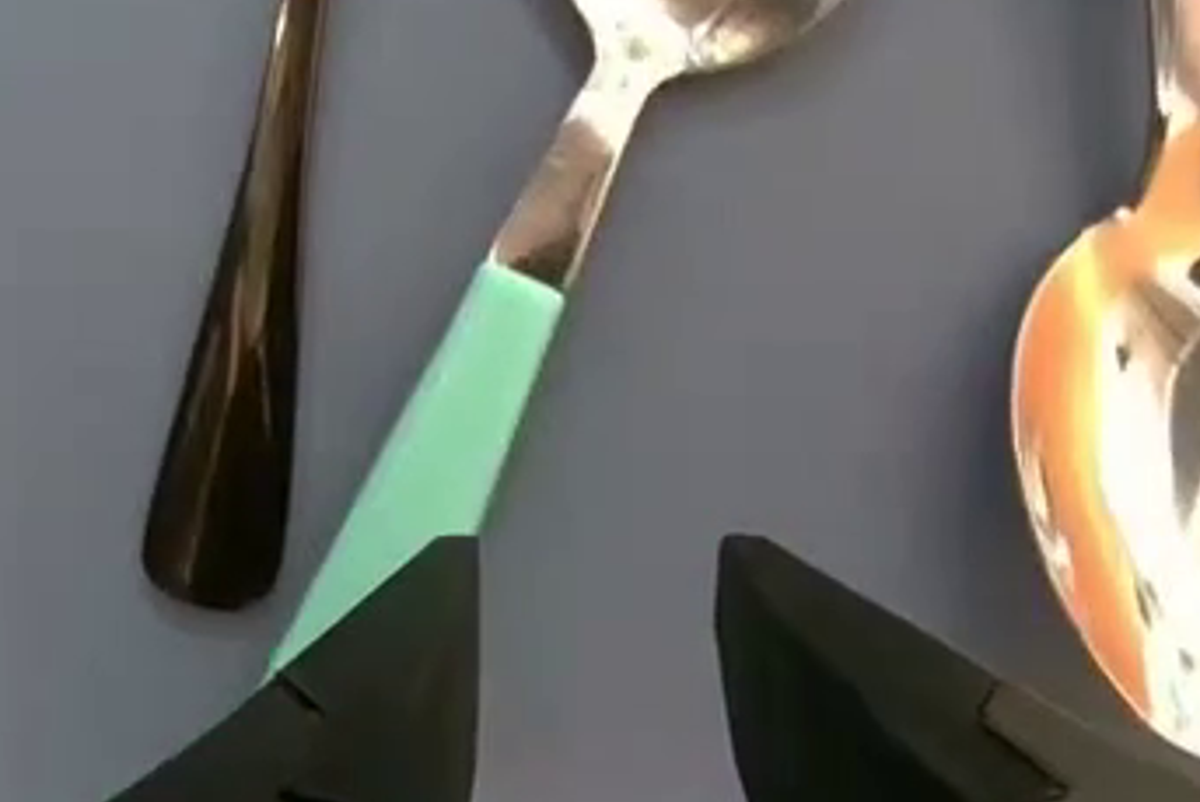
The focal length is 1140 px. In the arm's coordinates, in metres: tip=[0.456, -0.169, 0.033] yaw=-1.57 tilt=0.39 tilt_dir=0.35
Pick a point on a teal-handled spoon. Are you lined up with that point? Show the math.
Teal-handled spoon: pixel (575, 166)
Going straight down, the gripper lands at: (633, 568)
Error right in the picture ≈ -0.007 m
Error up in the picture ≈ 0.046 m
Picture right, in the arm's axes = (cos(yaw), sin(yaw)) = (cos(-1.57), sin(-1.57)) = (0.001, -1.000)
Picture up, in the arm's axes = (-sin(yaw), cos(yaw)) = (1.000, 0.001)
Move = error right * picture right + error up * picture up = -0.007 * (0.001, -1.000) + 0.046 * (1.000, 0.001) = (0.046, 0.007) m
Target = tip + move = (0.456, -0.169) + (0.046, 0.007) = (0.502, -0.162) m
Distance to move = sqrt(0.046^2 + 0.007^2) = 0.047 m
Lined up (within 0.02 m)? 0.047 >= 0.02, so no
